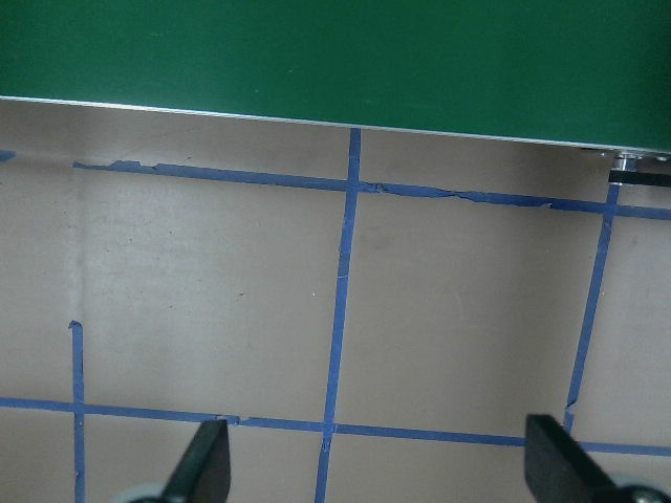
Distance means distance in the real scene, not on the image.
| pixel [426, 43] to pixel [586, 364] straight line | 33.8 centimetres |
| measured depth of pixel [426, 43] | 35.0 centimetres |
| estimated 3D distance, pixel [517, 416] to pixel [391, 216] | 23.8 centimetres |
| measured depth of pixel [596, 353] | 47.2 centimetres |
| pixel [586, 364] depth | 47.4 centimetres |
